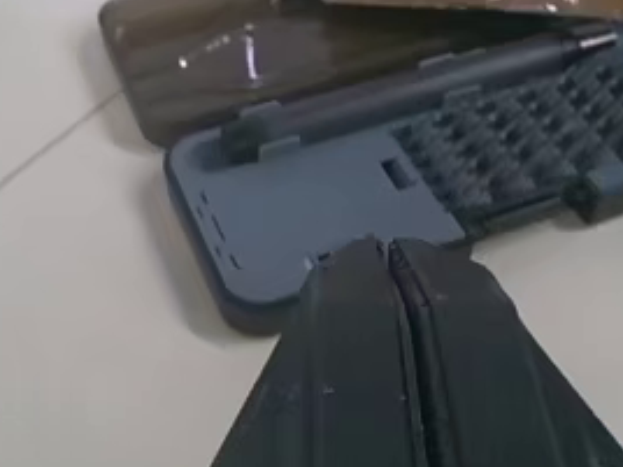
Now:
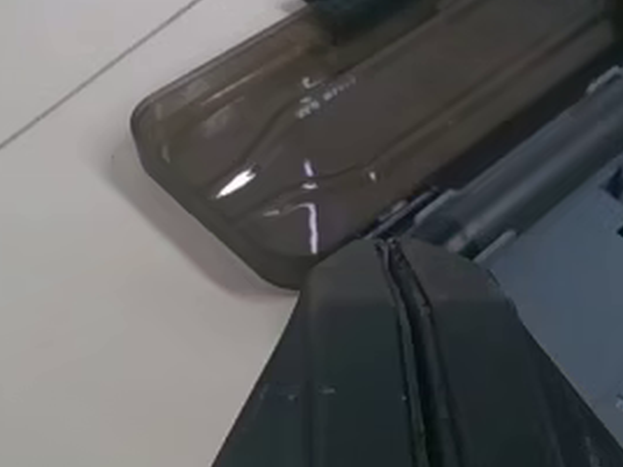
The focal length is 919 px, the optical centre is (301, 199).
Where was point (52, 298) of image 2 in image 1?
[89, 291]
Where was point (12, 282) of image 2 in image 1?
[53, 278]
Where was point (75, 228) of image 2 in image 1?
[103, 233]
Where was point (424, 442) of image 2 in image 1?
on the gripper
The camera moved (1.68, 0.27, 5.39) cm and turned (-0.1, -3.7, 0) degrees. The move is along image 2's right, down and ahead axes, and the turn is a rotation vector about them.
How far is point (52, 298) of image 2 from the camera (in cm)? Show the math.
Same point in image 1: (89, 291)
Lens distortion: small
With the camera's turn undone = (89, 291) rotated by (0.1, 3.7, 0) degrees = (151, 288)
Disparity in x = 151 - 52 = 99 px
Pixels from centre = 151 - 301 = -150 px
Depth = (focal length * move right - pixels from centre * move ahead) / disparity = (919 * 1.68 - (-150) * 5.39) / 99 = (1543.92 - (-808.5)) / 99 = 2352.42 / 99 = 23.8 cm
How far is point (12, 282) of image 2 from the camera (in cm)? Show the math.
Same point in image 1: (53, 278)
Lens distortion: small
With the camera's turn undone = (53, 278) rotated by (0.1, 3.7, 0) degrees = (116, 275)
Disparity in x = 116 - 12 = 104 px
Pixels from centre = 116 - 301 = -185 px
Depth = (focal length * move right - pixels from centre * move ahead) / disparity = (919 * 1.68 - (-185) * 5.39) / 104 = (1543.92 - (-997.15)) / 104 = 2541.07 / 104 = 24.4 cm
